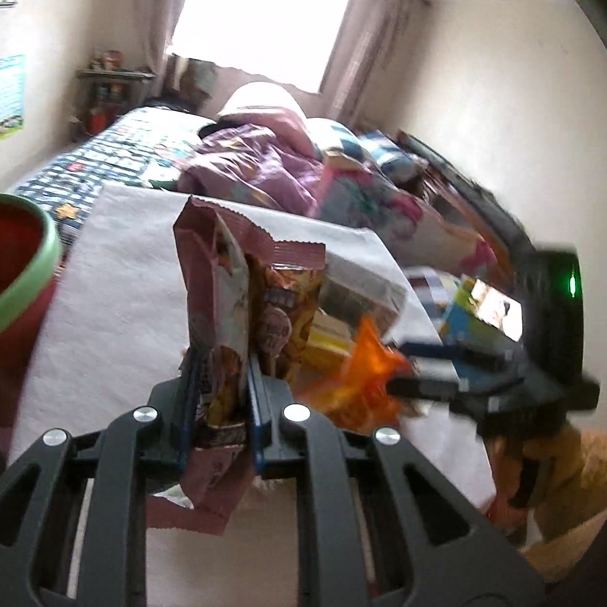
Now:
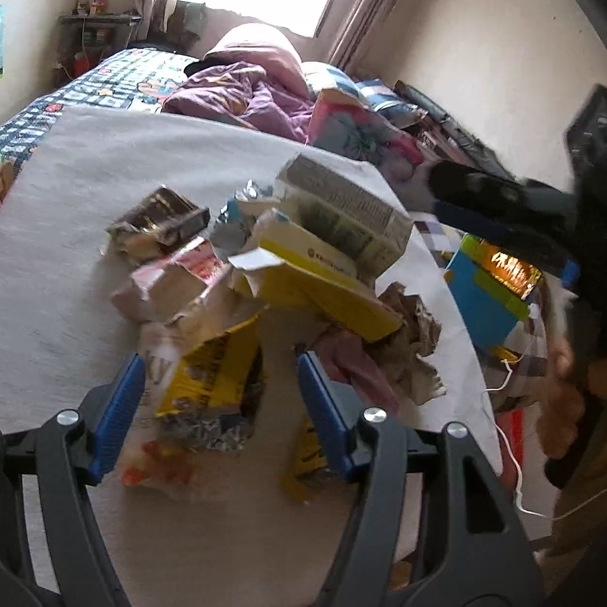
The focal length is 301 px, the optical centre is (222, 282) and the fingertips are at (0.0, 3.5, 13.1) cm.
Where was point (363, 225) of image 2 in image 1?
[367, 295]
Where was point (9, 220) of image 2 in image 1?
[68, 294]
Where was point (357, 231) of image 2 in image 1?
[362, 300]
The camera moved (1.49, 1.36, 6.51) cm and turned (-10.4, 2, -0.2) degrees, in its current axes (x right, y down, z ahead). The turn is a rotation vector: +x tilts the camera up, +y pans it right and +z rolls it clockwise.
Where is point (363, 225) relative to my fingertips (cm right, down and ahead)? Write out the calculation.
Same point in image 1: (367, 295)
Lens distortion: too large to triangulate
Depth by eye ≈ 19.7 cm
Right of the camera ≈ 10.2 cm
Down from the camera ≈ -4.1 cm
Offset = (right, down, depth) - fingertips = (10.2, -4.1, 19.7) - (0.0, 3.5, 13.1) = (10.2, -7.6, 6.6) cm
Between the fingers? no
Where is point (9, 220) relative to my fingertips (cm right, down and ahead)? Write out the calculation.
Same point in image 1: (68, 294)
Lens distortion: too large to triangulate
Depth by eye ≈ 20.4 cm
Right of the camera ≈ -18.1 cm
Down from the camera ≈ -5.2 cm
Offset = (right, down, depth) - fingertips = (-18.1, -5.2, 20.4) - (0.0, 3.5, 13.1) = (-18.1, -8.7, 7.3) cm
Between the fingers? no
